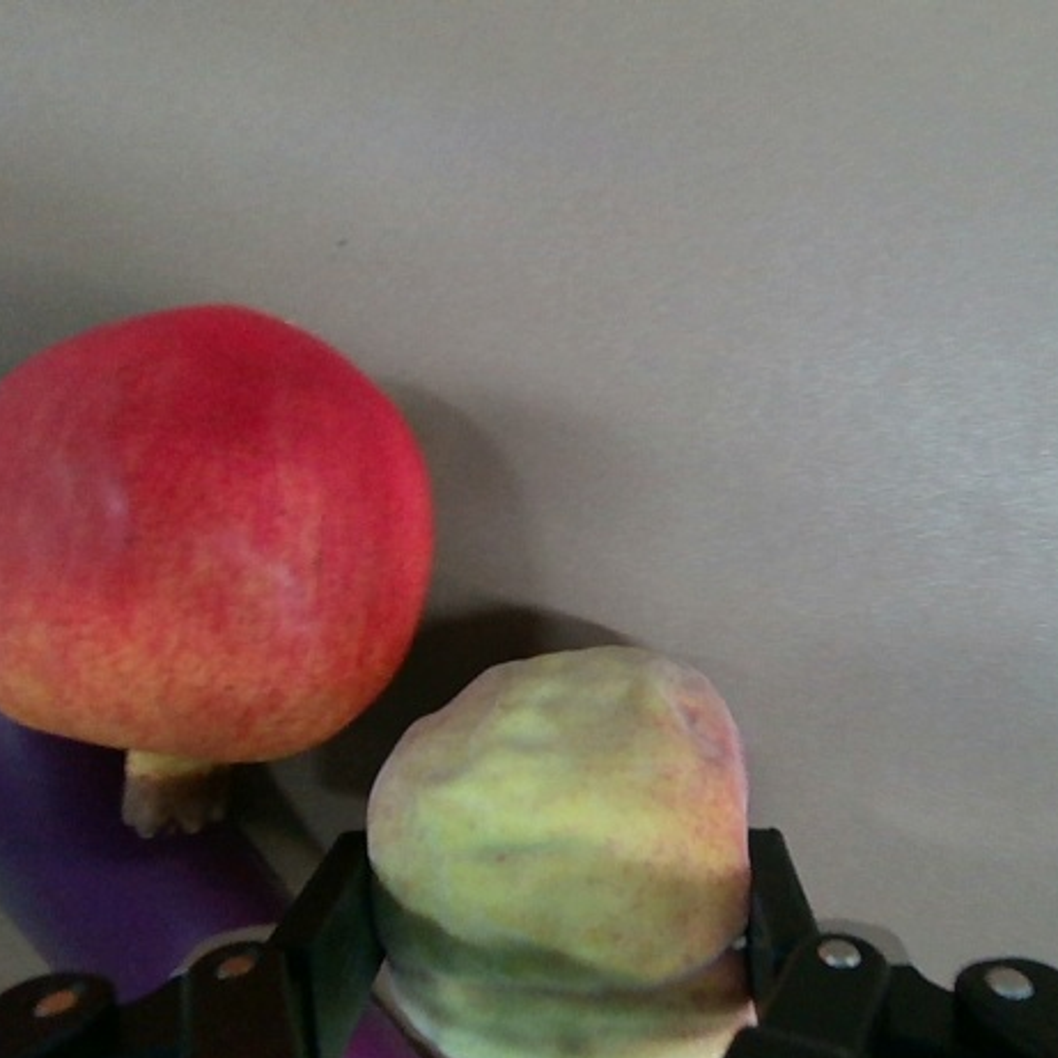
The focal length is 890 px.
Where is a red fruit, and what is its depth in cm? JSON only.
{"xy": [184, 533], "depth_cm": 12.1}
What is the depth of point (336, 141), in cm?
17.7
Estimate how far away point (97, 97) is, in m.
0.177
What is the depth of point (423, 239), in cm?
17.9
